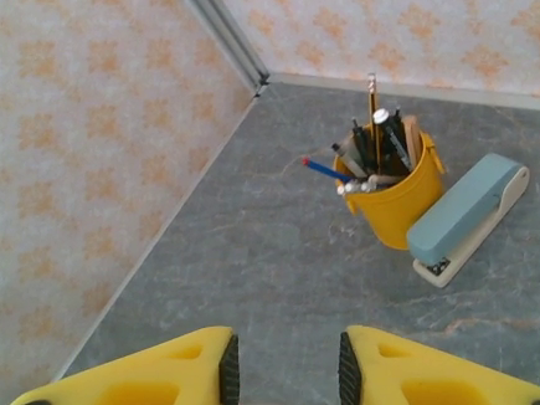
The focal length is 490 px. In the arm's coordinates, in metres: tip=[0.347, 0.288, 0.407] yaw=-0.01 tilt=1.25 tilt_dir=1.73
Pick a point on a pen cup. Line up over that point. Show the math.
Pen cup: at (395, 196)
Going straight down, the gripper lands: below the image
Gap right in the image ≈ -0.029 m
Gap up in the image ≈ 0.258 m
Image right, in the arm's axes = (cos(yaw), sin(yaw)) = (cos(-0.01), sin(-0.01)) = (1.000, -0.010)
Image up, in the arm's axes = (-sin(yaw), cos(yaw)) = (0.010, 1.000)
Move = gap right * image right + gap up * image up = -0.029 * (1.000, -0.010) + 0.258 * (0.010, 1.000) = (-0.026, 0.258) m
Target = tip + move = (0.347, 0.288) + (-0.026, 0.258) = (0.321, 0.546) m
Distance to move = sqrt((-0.026)^2 + 0.258^2) = 0.259 m
Lined up already (within 0.02 m)? 0.259 >= 0.02, so no
